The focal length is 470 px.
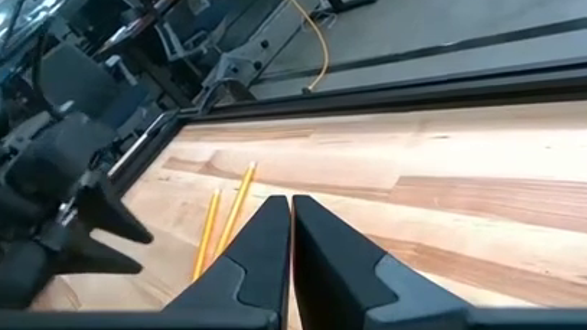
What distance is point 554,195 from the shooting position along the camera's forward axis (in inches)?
10.80

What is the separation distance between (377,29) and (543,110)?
2.48m

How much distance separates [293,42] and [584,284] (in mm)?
3340

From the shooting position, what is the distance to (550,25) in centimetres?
176.5

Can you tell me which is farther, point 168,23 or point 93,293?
point 168,23

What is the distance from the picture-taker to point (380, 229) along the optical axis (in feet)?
1.10

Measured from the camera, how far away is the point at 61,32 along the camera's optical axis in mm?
3100

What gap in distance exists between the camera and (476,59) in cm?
188.7

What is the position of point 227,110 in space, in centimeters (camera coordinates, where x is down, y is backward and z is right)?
(-8.1, -67.7, -9.9)

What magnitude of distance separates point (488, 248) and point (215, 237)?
269 mm

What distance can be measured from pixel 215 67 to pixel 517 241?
131.68 inches

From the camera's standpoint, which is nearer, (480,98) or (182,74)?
(480,98)

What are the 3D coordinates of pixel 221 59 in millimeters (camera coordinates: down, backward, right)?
(-799, -3461, -552)

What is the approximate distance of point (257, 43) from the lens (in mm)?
3646

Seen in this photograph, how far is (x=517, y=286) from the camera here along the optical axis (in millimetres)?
250

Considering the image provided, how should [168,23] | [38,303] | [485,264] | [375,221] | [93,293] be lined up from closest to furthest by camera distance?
[485,264] → [375,221] → [93,293] → [38,303] → [168,23]

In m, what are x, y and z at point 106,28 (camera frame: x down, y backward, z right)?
(-0.997, -3.219, -1.369)

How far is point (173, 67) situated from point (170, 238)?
9.326 feet

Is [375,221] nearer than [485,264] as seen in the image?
No

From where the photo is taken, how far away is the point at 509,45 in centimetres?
182.9

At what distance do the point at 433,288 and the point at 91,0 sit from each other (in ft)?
11.89

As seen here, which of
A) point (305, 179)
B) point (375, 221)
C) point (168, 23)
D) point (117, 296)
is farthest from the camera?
point (168, 23)

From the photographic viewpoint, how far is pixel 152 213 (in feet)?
1.99
